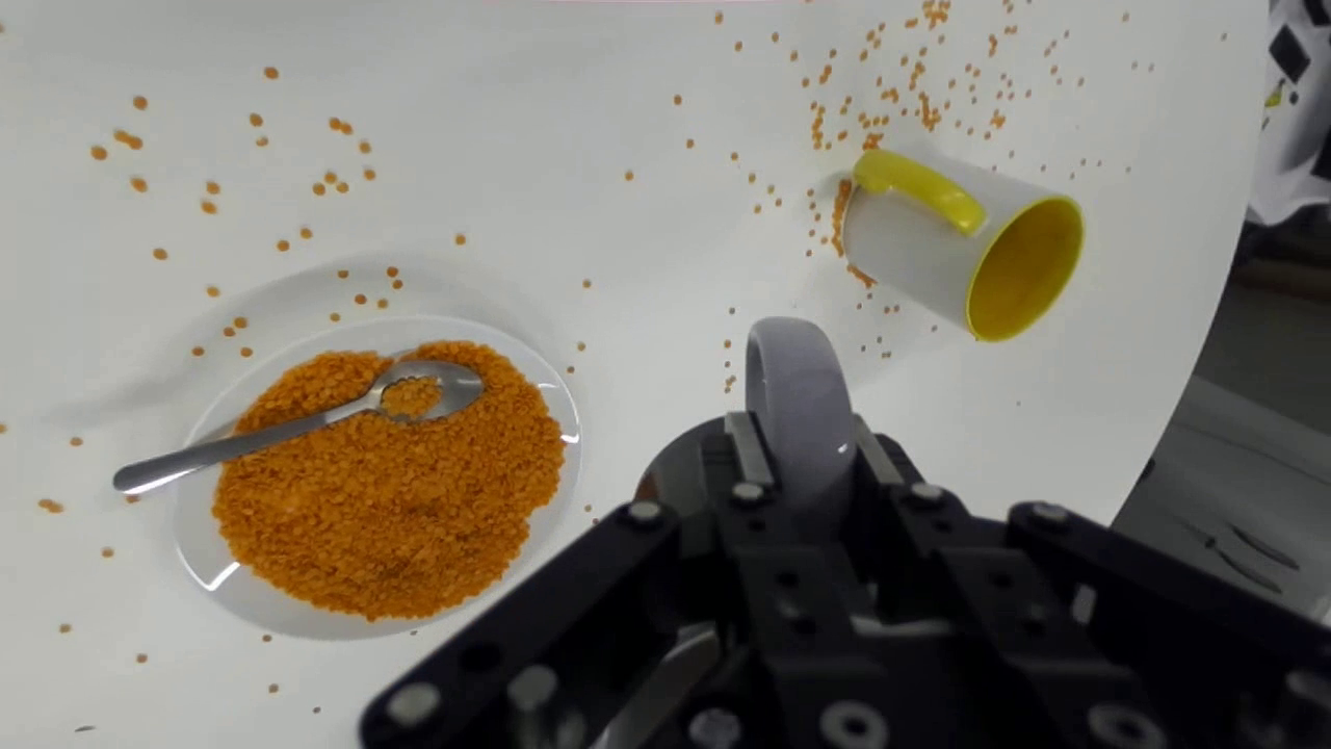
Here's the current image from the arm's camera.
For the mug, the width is 76 mm.
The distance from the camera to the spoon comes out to 278 mm.
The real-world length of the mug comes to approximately 123 mm.
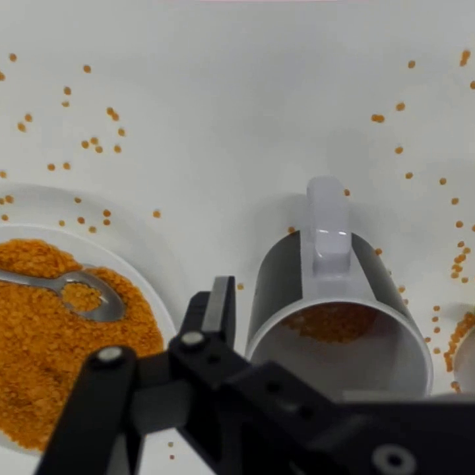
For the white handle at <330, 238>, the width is 17 mm.
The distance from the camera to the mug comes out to 300 mm.
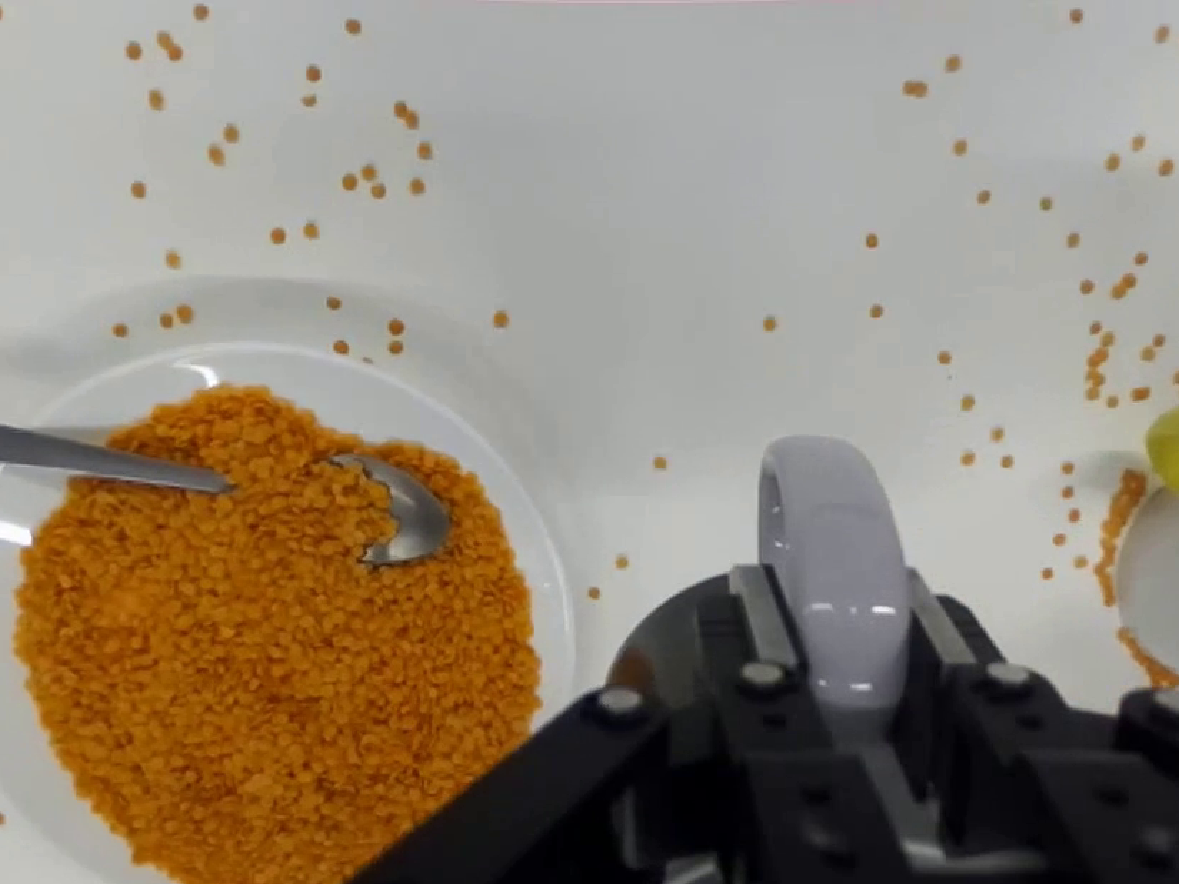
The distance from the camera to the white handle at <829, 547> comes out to 150 mm.
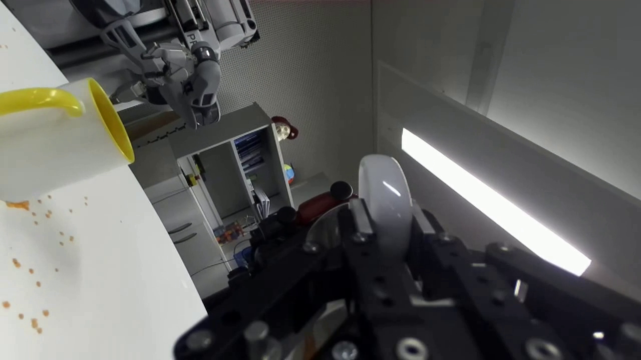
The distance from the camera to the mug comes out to 268 mm.
